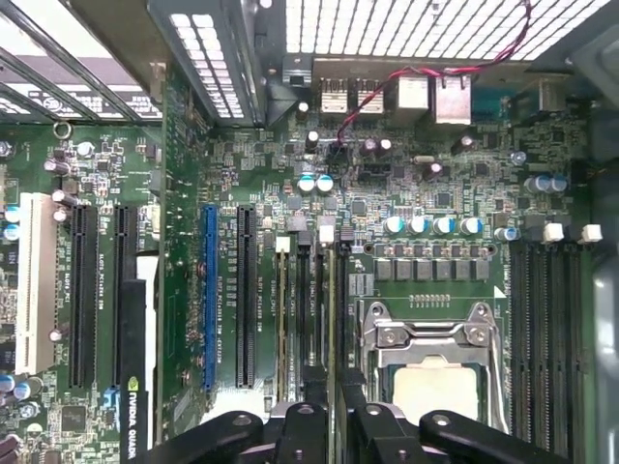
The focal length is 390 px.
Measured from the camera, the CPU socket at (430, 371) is 194 millimetres away.
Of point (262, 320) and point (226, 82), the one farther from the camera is point (262, 320).
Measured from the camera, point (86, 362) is 189 millimetres away.
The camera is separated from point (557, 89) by 186 millimetres.
